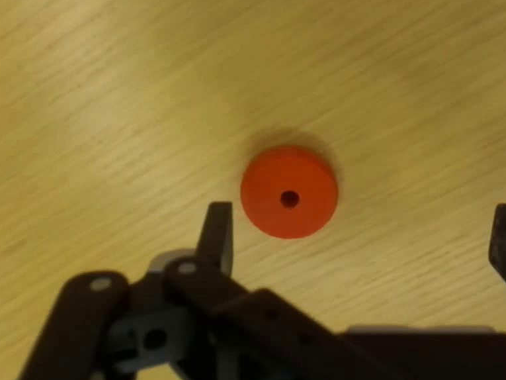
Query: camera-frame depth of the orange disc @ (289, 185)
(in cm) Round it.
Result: Around 18cm.
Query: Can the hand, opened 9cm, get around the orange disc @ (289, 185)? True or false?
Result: true
